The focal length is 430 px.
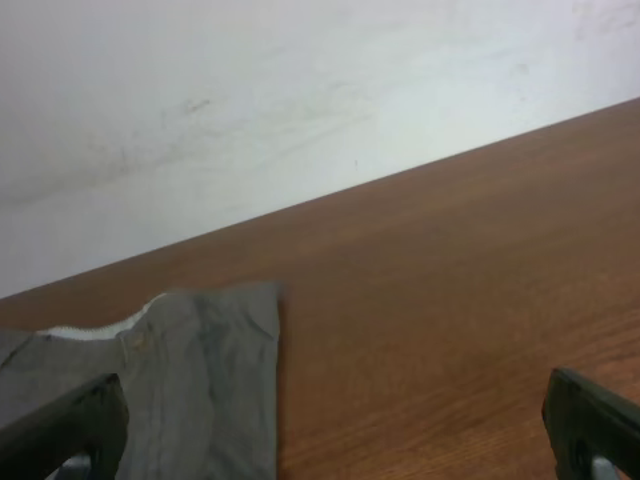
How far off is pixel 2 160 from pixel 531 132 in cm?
72.0

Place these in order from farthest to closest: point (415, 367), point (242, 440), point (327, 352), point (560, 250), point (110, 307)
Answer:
point (110, 307) → point (560, 250) → point (327, 352) → point (415, 367) → point (242, 440)

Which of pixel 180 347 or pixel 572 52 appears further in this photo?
pixel 572 52

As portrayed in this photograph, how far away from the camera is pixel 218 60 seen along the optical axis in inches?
21.08

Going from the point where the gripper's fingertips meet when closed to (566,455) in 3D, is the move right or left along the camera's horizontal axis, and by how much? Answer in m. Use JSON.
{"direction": "right", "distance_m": 0.046}

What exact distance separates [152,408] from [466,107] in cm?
54.8

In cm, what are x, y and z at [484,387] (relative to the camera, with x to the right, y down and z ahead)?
(11.1, 9.9, 28.5)

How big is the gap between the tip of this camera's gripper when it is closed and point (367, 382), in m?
0.23

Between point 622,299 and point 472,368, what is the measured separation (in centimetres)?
13.1

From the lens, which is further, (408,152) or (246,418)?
(408,152)

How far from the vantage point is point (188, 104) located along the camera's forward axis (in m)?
0.55

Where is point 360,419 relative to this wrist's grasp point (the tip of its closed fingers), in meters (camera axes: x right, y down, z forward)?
(0.024, 0.088, 0.196)

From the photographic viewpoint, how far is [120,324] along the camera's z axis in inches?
15.57

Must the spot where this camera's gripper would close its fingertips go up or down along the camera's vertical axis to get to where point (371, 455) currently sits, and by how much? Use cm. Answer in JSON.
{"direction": "down", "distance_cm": 10.0}

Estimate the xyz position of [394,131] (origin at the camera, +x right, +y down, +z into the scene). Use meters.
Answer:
(0.105, -0.154, 0.611)

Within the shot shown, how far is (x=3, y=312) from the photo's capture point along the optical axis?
57.6 cm

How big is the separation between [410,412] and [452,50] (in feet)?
1.59

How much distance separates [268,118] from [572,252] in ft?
1.29

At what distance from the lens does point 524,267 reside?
1.242 feet

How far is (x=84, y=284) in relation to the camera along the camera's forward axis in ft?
1.93

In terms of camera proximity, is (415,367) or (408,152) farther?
(408,152)

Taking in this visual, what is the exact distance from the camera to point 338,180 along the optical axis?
63.0cm

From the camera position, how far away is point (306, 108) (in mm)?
578

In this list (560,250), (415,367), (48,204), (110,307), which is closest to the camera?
(415,367)

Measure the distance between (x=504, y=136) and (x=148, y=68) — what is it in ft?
1.64

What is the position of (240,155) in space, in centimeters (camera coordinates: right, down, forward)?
(-10.7, -11.4, 59.1)

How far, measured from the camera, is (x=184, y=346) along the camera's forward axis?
1.071 feet
